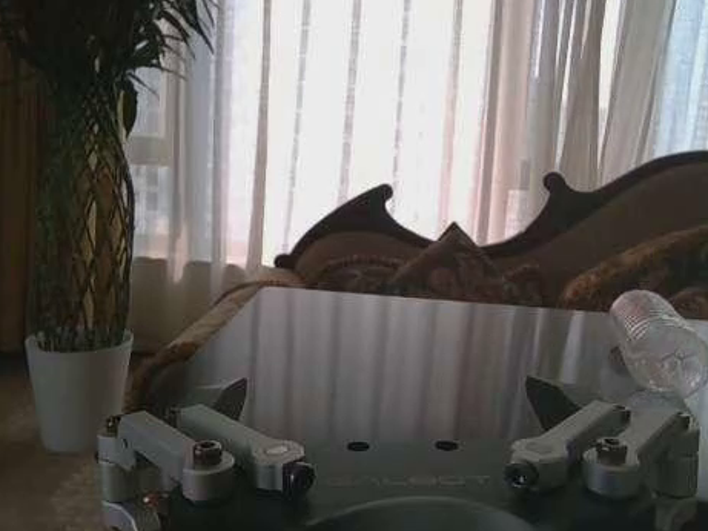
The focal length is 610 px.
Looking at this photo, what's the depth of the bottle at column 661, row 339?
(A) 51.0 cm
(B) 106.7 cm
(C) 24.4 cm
A

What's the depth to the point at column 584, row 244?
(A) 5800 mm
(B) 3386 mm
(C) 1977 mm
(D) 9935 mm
C

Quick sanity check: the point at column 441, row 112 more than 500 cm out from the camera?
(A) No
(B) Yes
A

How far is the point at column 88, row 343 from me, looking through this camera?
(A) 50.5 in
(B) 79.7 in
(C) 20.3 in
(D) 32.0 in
B

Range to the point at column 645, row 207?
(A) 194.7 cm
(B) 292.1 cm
A

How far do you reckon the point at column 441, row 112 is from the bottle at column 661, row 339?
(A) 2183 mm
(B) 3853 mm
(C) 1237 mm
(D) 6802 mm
A

